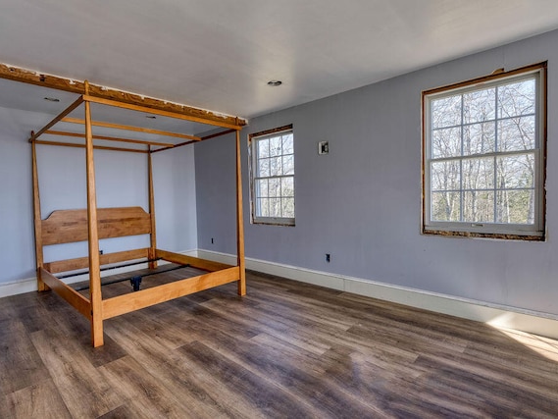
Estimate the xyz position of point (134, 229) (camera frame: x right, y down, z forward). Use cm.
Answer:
(-246, 34, 499)

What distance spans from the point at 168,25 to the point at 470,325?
3.59 m

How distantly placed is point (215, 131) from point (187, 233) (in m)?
2.05

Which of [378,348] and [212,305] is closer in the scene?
[378,348]

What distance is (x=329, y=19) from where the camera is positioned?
2.17m

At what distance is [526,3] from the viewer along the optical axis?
2.13m

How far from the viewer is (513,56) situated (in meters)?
2.70

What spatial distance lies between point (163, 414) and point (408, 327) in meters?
2.18

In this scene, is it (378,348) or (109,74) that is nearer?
(378,348)

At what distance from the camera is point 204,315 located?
3177 millimetres

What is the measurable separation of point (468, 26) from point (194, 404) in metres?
3.32

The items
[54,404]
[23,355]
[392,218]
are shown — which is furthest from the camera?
[392,218]

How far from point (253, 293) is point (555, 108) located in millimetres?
3456

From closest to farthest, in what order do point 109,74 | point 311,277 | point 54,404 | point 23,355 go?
point 54,404
point 23,355
point 109,74
point 311,277

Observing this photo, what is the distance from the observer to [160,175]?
5514 mm

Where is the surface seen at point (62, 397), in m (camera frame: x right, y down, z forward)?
(-1.39, 1.20, 1.85)

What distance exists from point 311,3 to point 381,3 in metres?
0.47

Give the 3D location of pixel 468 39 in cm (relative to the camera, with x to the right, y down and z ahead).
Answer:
(159, -143, 260)

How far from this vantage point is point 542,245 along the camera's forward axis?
262 cm

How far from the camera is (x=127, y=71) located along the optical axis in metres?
2.89

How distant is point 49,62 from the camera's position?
2.59m

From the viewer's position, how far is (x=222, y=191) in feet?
17.9

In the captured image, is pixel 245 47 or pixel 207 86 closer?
pixel 245 47
